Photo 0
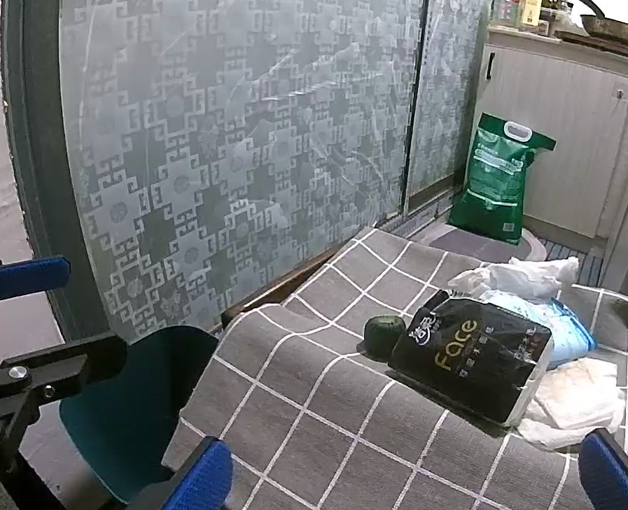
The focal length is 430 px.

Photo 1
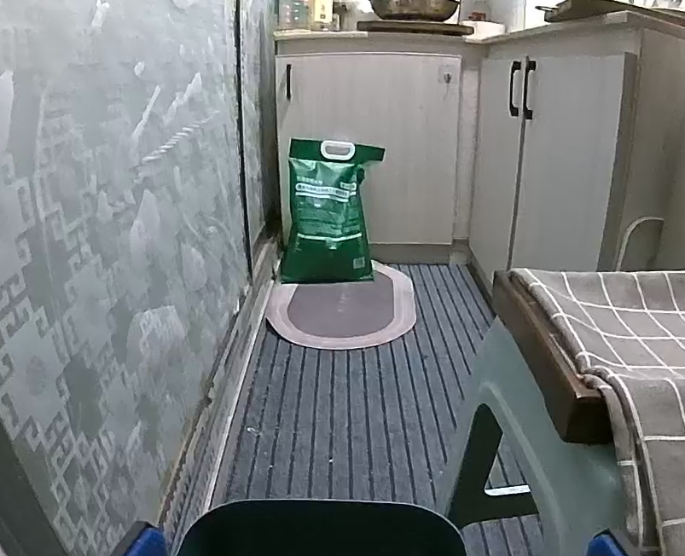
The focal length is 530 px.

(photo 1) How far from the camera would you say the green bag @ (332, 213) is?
1.486 m
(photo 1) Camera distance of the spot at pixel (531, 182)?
1.045 m
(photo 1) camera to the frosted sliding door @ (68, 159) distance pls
0.389 m
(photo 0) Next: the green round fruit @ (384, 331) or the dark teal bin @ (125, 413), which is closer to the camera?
the green round fruit
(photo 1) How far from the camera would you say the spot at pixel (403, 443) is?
0.871 m
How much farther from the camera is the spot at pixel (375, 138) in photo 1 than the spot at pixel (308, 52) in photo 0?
0.793 m
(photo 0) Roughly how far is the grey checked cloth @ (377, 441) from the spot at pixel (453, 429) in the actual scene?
0.036 m
